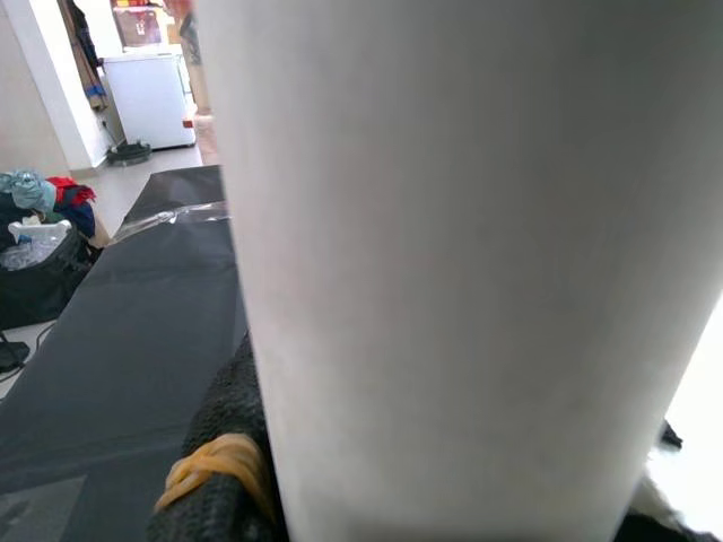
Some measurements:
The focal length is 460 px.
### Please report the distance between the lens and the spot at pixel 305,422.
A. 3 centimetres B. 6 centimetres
B.

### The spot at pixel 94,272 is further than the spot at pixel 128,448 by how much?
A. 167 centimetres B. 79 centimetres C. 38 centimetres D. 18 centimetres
D.

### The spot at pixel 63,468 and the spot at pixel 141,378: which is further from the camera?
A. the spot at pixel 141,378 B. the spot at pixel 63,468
A.

